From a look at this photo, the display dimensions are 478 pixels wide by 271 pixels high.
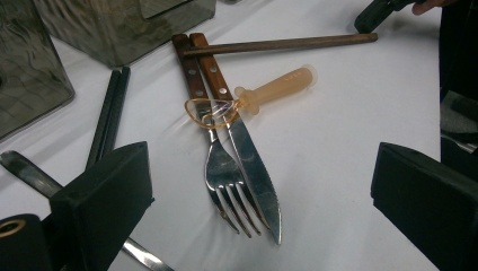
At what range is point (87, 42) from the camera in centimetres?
20.0

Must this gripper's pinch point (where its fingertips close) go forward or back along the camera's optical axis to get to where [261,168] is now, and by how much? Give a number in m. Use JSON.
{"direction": "forward", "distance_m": 0.047}

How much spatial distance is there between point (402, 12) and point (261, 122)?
0.37m

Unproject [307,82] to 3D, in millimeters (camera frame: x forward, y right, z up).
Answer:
(216, 60, 47)

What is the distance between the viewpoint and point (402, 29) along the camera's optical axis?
0.35 m

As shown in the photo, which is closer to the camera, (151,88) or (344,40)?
(151,88)

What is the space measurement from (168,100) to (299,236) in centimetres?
13.5

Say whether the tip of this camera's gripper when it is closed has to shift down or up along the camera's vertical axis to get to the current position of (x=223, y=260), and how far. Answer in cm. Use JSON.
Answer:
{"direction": "down", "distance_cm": 5.7}

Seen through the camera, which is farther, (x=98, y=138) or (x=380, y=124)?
(x=380, y=124)

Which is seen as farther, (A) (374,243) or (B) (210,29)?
(B) (210,29)

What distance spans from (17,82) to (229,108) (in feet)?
0.42

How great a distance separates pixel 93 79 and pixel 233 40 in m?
0.14

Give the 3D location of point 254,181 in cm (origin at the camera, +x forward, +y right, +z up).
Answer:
(15.4, 0.9, -2.9)

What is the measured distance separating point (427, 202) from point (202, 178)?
11.7cm

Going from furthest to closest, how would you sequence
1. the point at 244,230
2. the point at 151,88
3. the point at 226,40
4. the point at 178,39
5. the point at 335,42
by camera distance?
the point at 335,42 > the point at 226,40 > the point at 178,39 > the point at 151,88 > the point at 244,230

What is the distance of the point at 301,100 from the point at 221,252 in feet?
0.48

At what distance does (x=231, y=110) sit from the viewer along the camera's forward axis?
181 millimetres

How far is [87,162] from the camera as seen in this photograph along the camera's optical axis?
0.496 feet

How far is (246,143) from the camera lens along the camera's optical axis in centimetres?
17.1

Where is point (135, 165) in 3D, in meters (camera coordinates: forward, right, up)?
(0.078, -0.033, -0.010)

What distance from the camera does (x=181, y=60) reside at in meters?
0.21

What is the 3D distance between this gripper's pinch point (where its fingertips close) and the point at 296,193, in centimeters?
6.0

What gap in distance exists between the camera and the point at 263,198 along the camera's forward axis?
148mm

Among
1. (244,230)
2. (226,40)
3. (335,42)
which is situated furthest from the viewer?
(335,42)

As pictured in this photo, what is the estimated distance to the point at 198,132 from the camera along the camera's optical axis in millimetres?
178

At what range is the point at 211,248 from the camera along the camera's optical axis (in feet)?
0.42

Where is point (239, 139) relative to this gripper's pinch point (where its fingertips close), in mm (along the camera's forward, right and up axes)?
(59, -9, 5)
